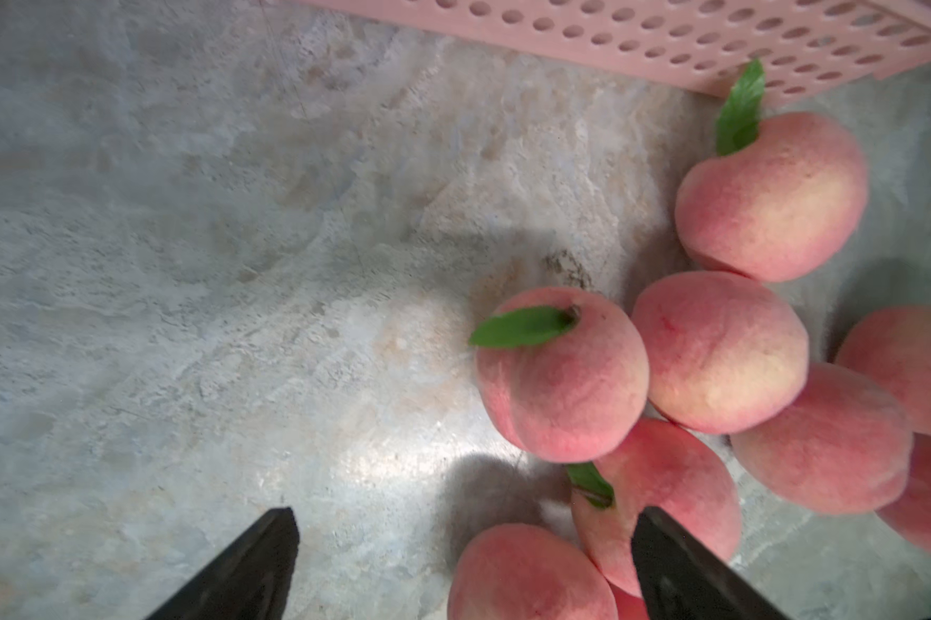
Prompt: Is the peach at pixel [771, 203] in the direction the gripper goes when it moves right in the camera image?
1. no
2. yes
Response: 2. yes

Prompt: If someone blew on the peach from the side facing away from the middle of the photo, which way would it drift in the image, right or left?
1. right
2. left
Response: 2. left

